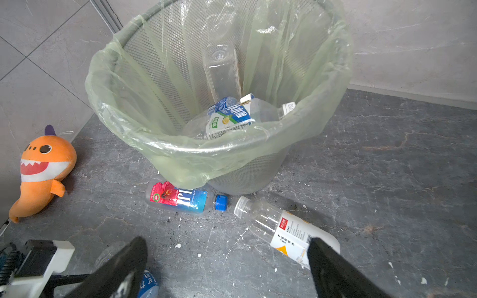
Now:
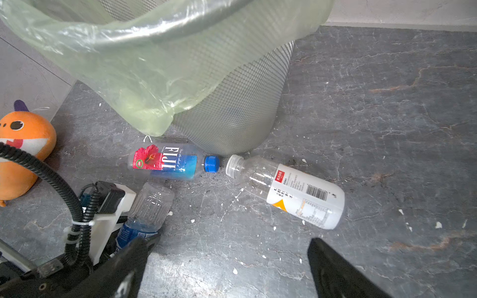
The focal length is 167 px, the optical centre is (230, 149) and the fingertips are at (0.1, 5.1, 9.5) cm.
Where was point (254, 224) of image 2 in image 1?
[256, 264]
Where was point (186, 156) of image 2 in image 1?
[199, 194]
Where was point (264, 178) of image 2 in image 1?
[268, 220]
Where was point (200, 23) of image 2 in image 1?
[244, 147]
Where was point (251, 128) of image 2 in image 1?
[259, 177]
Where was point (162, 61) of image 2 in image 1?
[212, 161]
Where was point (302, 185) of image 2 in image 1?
[303, 235]
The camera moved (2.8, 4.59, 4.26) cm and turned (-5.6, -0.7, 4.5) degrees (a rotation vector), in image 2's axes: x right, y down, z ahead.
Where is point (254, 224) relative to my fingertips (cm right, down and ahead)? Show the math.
In image 1: (256, 264)
Lens distortion: small, but non-square pixels can throw off triangulation
Depth: about 30.7 cm
Right of the camera: about 4.4 cm
Down from the camera: about 13.0 cm
From the fingertips = (right, down, depth) - fingertips = (4.4, 13.0, 30.7) - (0.1, 5.1, 9.5) = (4.3, 7.9, 21.2) cm
If I closed now, would that point be between the fingertips? no
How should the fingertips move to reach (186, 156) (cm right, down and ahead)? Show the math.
In image 1: (199, 194)
Lens distortion: small, but non-square pixels can throw off triangulation
Depth: about 30.9 cm
Right of the camera = (x - centre x) * depth / focal length = (186 - 230) * 30.9 / 167 = -8.1 cm
Down from the camera = (y - centre y) * depth / focal length = (156 - 149) * 30.9 / 167 = 1.3 cm
From the fingertips = (right, down, depth) - fingertips = (-8.1, 1.3, 30.9) - (0.1, 5.1, 9.5) = (-8.2, -3.8, 21.4) cm
If I closed now, would that point be between the fingertips? no
